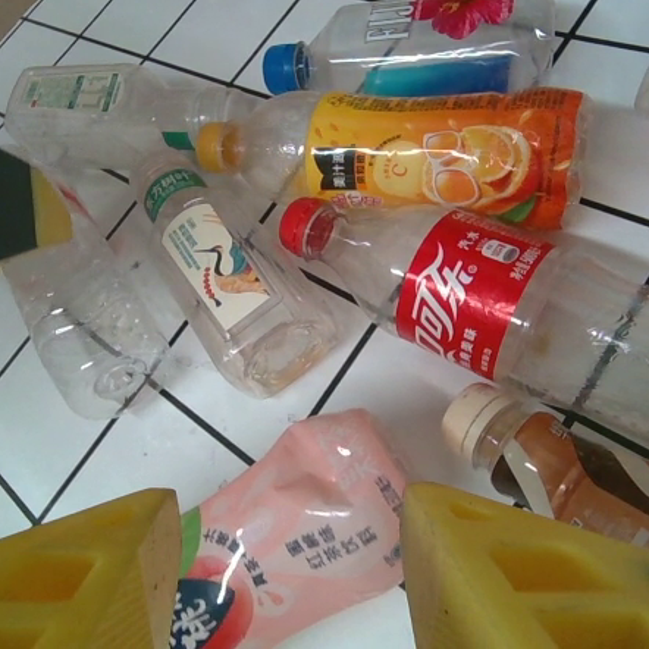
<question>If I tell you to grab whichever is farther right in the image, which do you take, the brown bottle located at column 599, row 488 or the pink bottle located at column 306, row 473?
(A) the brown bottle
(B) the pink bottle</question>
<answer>(A)</answer>
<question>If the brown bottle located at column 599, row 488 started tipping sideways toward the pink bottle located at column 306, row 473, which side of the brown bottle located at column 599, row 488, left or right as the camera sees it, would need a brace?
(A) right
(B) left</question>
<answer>(B)</answer>
